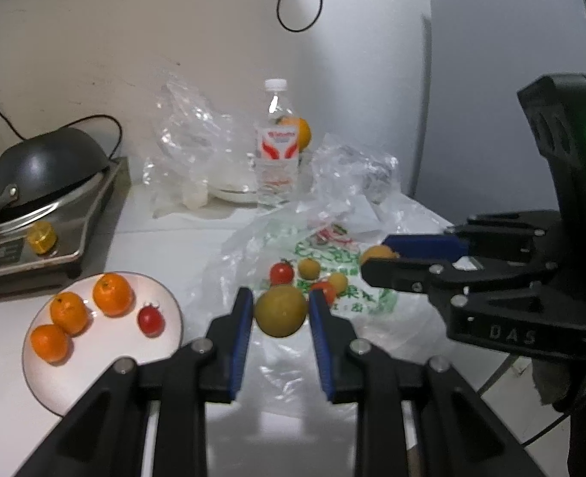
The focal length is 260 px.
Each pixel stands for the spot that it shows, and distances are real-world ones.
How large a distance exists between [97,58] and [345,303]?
73.7cm

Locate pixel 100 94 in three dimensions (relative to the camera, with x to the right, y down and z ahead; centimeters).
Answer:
(-46.5, -35.0, 43.9)

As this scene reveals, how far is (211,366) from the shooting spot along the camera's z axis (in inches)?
2.83

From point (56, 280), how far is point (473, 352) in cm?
51.5

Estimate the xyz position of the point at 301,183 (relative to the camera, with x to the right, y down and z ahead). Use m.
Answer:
(0.013, -0.086, 0.405)

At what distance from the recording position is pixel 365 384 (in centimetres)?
6.4

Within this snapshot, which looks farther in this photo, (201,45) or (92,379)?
(201,45)

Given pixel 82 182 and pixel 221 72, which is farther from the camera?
pixel 221 72

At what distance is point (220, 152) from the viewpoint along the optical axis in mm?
358

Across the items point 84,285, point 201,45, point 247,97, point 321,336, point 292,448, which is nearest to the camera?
point 321,336

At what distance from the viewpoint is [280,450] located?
0.14 meters

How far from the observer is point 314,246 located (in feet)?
1.11

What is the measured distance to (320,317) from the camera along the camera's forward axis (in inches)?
3.85

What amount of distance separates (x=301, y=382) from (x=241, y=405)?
0.05 meters

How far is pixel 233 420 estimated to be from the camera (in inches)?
6.24

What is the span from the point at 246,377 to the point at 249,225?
6.33 inches

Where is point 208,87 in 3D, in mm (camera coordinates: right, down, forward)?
(-207, -375, 551)

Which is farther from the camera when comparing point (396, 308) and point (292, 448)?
point (396, 308)

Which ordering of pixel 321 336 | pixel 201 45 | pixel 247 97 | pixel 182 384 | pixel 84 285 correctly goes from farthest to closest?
pixel 247 97 → pixel 201 45 → pixel 84 285 → pixel 321 336 → pixel 182 384

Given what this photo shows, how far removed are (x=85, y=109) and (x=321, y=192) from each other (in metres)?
0.61

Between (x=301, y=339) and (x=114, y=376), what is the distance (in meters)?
0.19

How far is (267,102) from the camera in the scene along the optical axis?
34.0cm

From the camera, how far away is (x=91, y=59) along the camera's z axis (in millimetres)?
379
